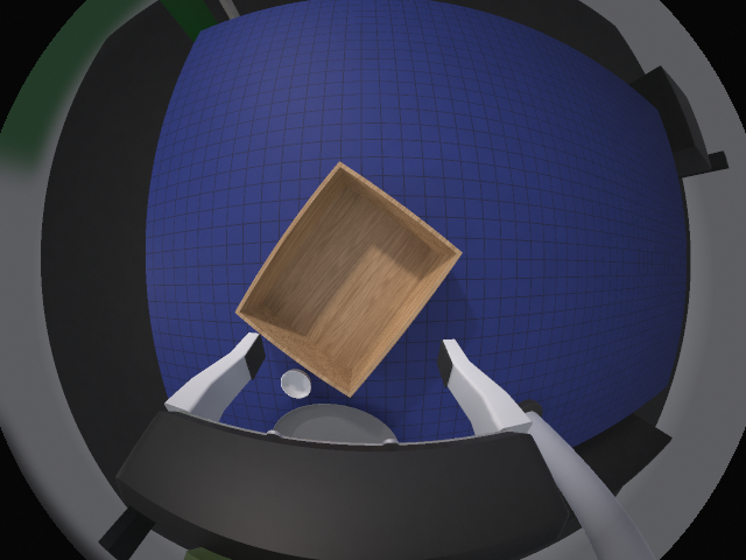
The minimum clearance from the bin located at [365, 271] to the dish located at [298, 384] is 4.5cm.
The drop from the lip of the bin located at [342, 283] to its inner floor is 7.5cm.
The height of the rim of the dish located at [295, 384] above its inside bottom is 1.5cm.
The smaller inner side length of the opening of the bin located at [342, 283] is 17.6cm.
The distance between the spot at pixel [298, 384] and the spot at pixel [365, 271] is 21.7cm.
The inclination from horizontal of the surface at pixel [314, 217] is 88 deg.
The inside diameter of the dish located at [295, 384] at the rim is 4.8cm.
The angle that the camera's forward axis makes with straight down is 4 deg.
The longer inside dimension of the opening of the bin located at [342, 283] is 22.2cm.
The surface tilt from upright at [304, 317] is 90 deg.
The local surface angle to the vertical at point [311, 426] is 89 deg.
